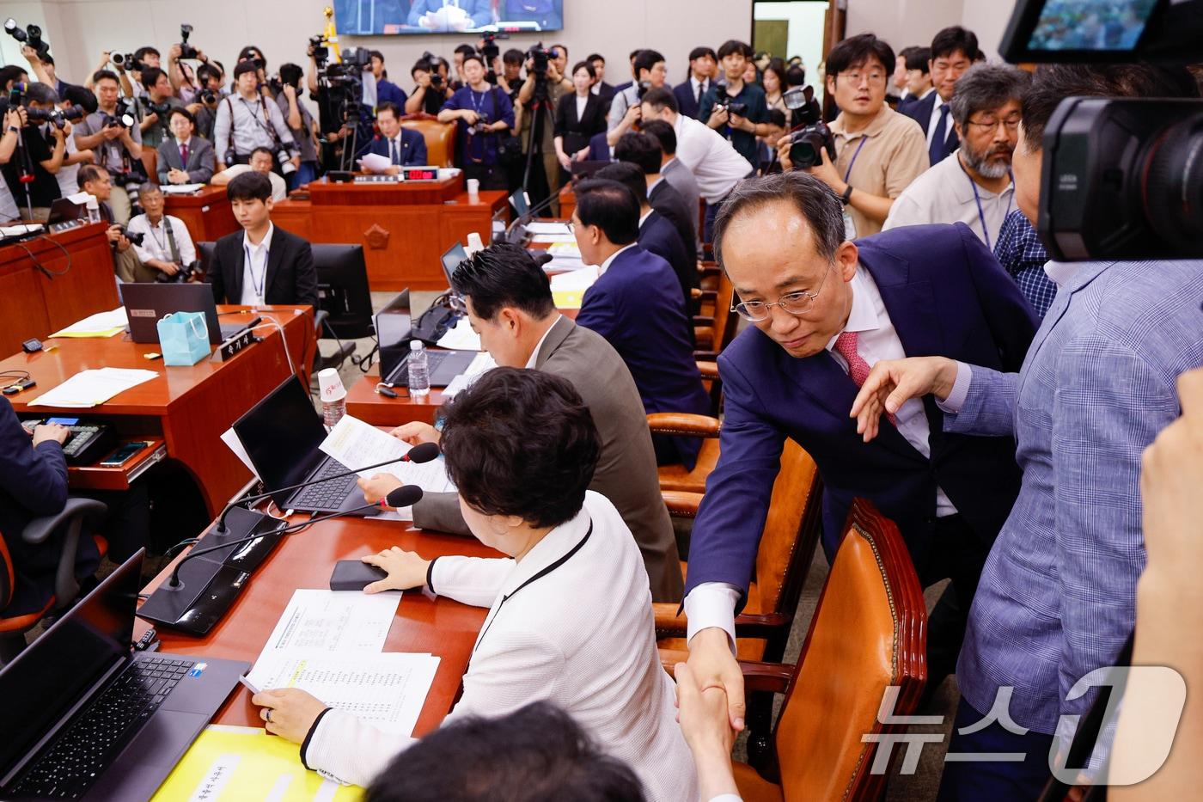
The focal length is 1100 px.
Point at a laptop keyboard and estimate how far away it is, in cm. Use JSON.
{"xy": [101, 730], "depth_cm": 141.7}
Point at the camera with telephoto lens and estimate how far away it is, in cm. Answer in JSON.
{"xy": [808, 131], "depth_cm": 258.4}
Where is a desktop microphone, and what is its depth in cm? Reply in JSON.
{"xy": [388, 501], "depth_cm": 174.7}
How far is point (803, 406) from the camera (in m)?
1.504
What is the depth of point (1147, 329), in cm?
110.1
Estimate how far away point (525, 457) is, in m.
1.370
